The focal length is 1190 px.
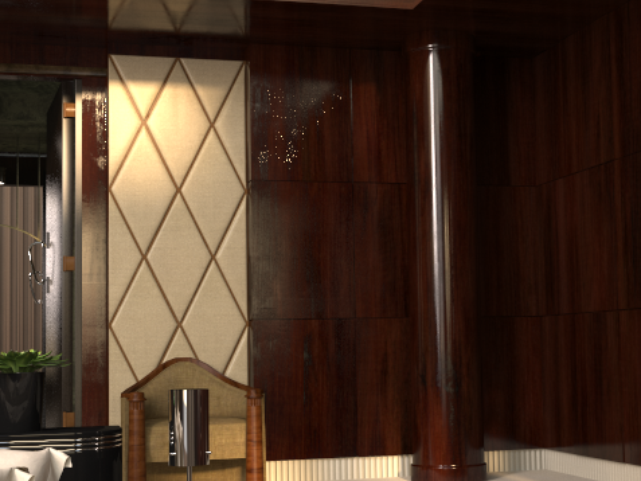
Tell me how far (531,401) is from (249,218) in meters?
1.54

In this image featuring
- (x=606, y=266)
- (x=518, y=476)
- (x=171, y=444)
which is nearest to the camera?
(x=171, y=444)

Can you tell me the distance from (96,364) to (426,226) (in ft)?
5.10

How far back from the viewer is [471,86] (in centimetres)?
514

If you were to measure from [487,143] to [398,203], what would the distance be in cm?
52

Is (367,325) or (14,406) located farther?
(367,325)

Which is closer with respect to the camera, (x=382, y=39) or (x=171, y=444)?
(x=171, y=444)

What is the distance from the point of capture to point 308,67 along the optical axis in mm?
5339

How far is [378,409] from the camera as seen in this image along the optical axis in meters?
5.27

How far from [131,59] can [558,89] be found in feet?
6.22

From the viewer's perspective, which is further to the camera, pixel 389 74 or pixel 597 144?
pixel 389 74

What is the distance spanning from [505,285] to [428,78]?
41.3 inches

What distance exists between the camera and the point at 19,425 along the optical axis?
293 cm

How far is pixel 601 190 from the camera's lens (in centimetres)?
489

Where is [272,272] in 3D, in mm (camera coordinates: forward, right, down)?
(5213, -209, 138)

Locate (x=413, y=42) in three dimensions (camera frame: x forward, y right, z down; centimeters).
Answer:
(514, 40, -86)

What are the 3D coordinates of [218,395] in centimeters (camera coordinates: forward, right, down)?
(501, -43, 65)

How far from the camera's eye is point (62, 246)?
17.3 ft

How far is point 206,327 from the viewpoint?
5.22 meters

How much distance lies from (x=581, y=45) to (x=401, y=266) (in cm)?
125

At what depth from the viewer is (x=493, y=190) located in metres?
5.49

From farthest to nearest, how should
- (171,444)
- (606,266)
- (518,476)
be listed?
(518,476)
(606,266)
(171,444)

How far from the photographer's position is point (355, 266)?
5.31m
